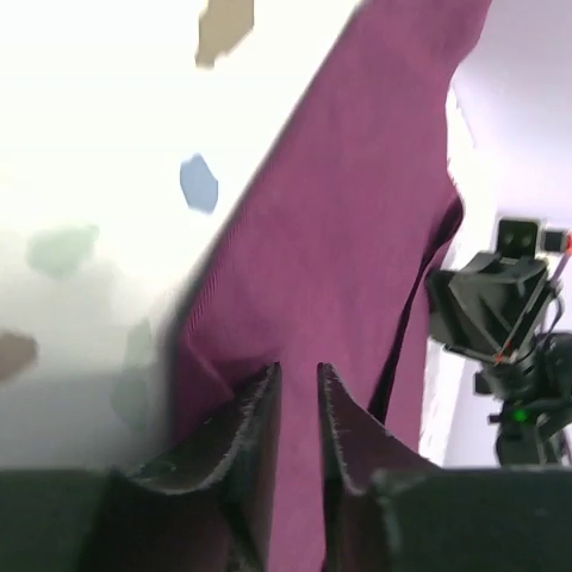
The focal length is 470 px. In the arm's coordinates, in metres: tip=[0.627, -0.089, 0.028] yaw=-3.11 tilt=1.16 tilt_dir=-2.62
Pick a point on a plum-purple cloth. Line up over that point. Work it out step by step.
Plum-purple cloth: at (348, 213)
Spot straight below the gripper: (280, 361)
Offset right in the picture ≈ 0.053 m
Offset up in the picture ≈ 0.037 m
Picture right, in the arm's axes = (cos(yaw), sin(yaw)) = (cos(-3.11), sin(-3.11)) = (-1.000, -0.032)
Picture up, in the arm's axes = (-sin(yaw), cos(yaw)) = (0.032, -1.000)
Move = offset right × picture right + offset up × picture up = 0.053 × (-1.000, -0.032) + 0.037 × (0.032, -1.000) = (-0.052, -0.039) m
Target = tip + move = (0.627, -0.089) + (-0.052, -0.039) = (0.575, -0.128) m
Distance to move = √((-0.052)² + (-0.039)²) = 0.065 m
Lined up to begin with (within 0.02 m)? 0.065 ≥ 0.02, so no
